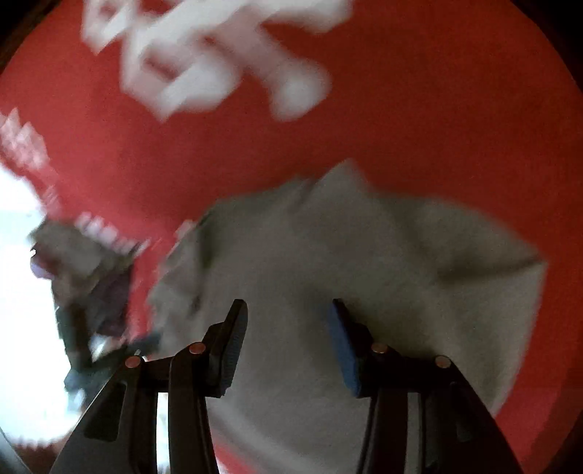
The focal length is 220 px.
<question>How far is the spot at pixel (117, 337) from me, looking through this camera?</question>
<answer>0.785 m.</answer>
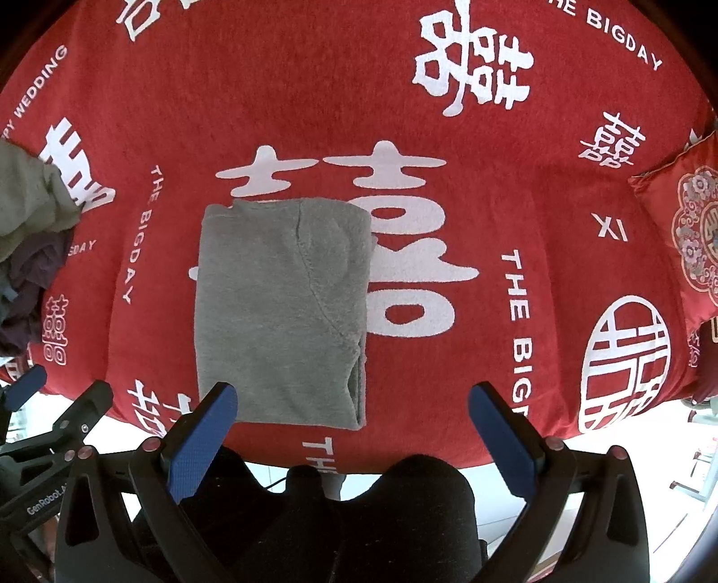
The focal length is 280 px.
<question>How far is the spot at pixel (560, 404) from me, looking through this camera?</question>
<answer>0.309 m.</answer>
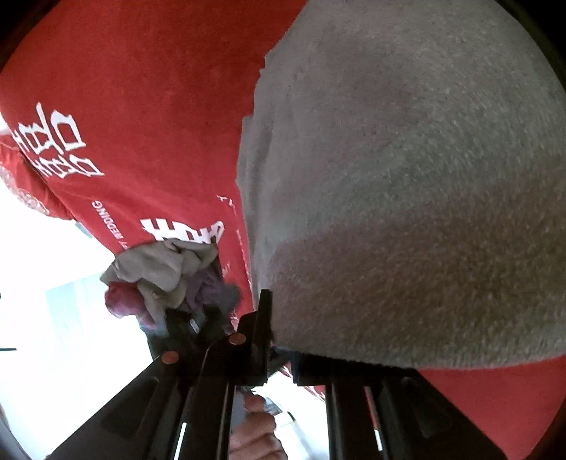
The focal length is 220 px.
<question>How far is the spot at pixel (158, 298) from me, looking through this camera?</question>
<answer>0.803 m.</answer>
